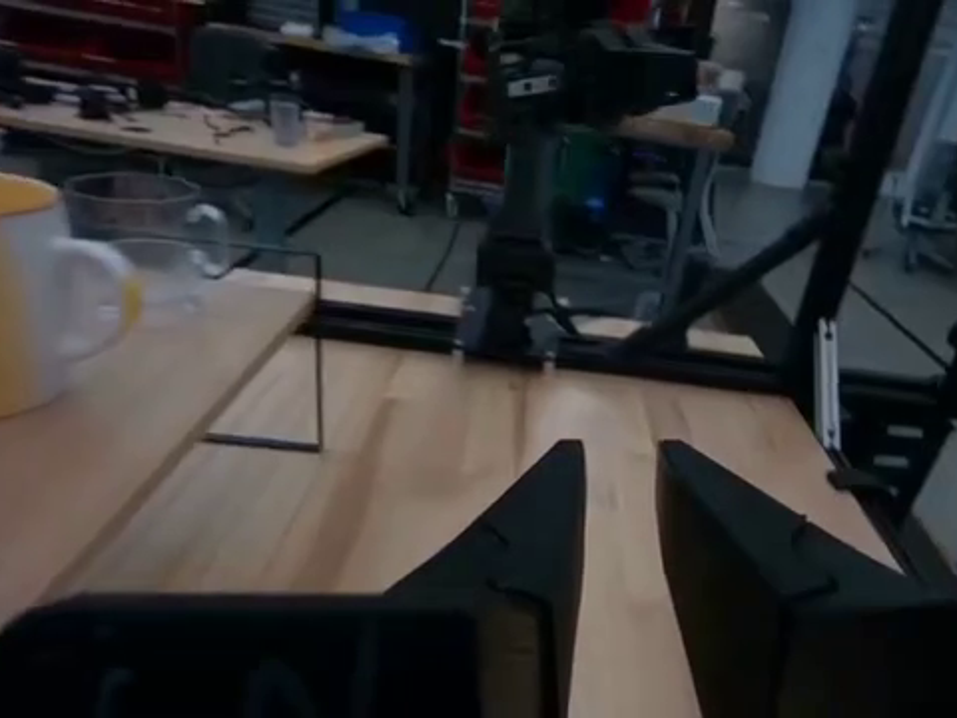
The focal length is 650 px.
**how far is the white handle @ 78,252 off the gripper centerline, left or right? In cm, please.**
24.6 cm to the left

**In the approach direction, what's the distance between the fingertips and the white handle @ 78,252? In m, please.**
Approx. 0.207 m

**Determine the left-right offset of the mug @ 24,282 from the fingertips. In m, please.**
0.261 m to the left

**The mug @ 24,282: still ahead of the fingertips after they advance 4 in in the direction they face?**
Yes

